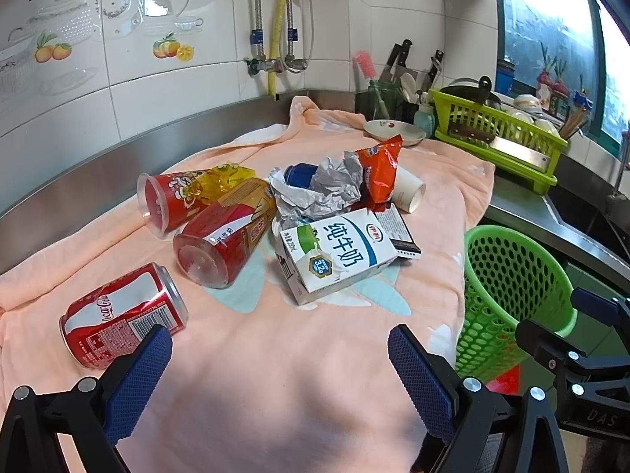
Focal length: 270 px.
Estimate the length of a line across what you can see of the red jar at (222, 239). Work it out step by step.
True span ≈ 13.8 cm
Opposite edges: (188, 277), (269, 190)
Apparent span = √((269 − 188)² + (277 − 190)²) = 119 px
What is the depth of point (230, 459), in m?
0.145
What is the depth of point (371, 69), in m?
0.666
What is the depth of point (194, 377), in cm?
19.7
